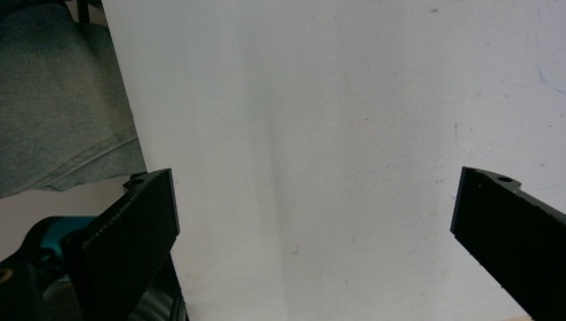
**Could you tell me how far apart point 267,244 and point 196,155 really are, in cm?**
Estimated: 9.1 centimeters.

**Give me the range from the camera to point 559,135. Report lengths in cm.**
Depth: 22.8 centimeters.

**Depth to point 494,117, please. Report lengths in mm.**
About 222 millimeters.

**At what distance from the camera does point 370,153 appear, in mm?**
Its depth is about 224 millimeters.

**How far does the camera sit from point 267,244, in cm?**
It's 23.7 centimeters away.

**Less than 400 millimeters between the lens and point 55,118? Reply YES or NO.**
YES

